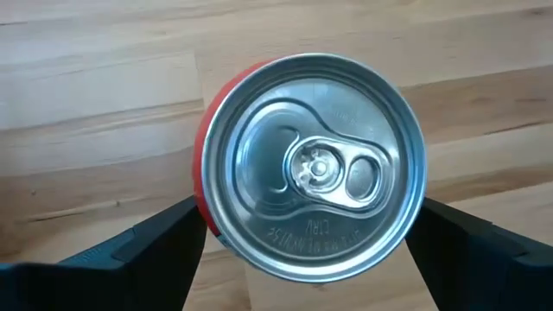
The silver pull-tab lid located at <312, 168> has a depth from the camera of 8.3 centimetres.
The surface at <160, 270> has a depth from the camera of 7.3 centimetres.
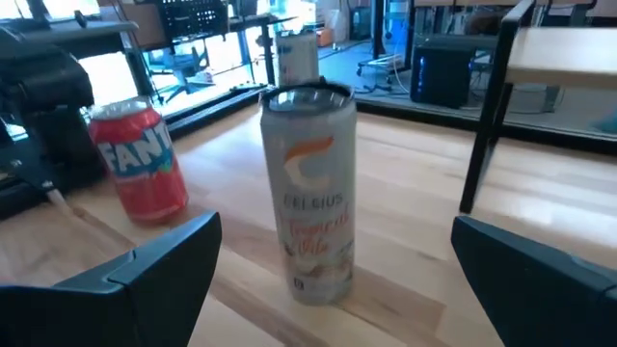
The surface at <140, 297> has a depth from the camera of 6.4 centimetres.
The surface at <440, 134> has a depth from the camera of 47.2 centimetres.
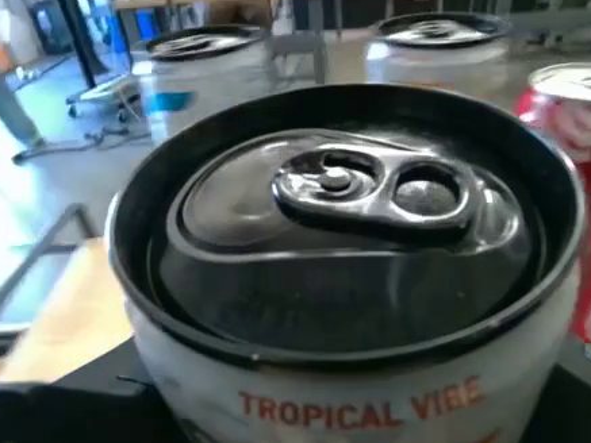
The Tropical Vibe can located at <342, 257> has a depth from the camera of 5.9 centimetres.
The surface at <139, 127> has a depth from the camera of 324.9 centimetres.
